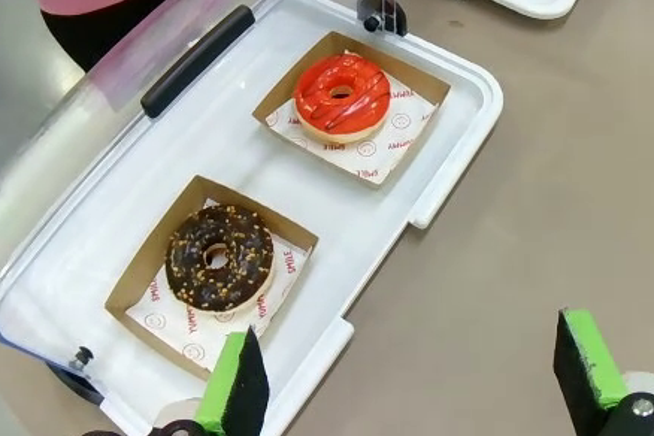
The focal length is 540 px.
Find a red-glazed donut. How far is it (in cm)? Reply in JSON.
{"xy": [344, 91], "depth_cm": 50.4}
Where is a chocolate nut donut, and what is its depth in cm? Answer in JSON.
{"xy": [221, 248], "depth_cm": 41.8}
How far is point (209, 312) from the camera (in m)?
0.41
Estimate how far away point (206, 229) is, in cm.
42.2
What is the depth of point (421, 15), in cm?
60.3
